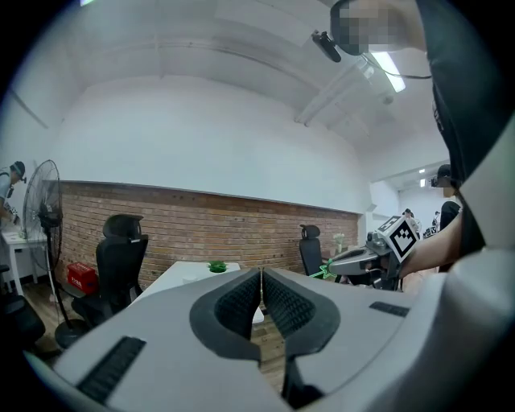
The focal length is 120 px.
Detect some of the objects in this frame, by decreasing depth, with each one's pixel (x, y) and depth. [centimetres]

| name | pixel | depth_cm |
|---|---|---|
| green potted plant | [339, 238] | 161.6 |
| black office chair | [310, 250] | 120.8 |
| green potted plant | [215, 266] | 67.8 |
| white desk | [173, 277] | 66.9 |
| white cup | [191, 278] | 54.6 |

